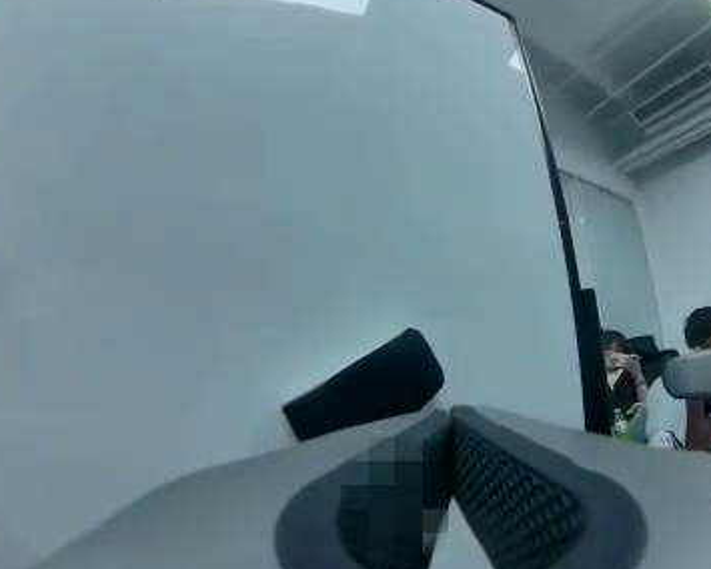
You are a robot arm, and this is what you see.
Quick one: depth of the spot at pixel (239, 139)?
I'd estimate 10 inches.
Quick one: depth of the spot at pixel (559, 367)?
I'd estimate 11 inches.
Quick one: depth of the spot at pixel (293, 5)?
I'd estimate 12 inches.
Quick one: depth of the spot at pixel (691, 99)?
I'd estimate 52 inches.
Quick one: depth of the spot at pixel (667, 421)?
I'd estimate 29 inches.
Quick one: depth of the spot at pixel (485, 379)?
I'd estimate 10 inches.
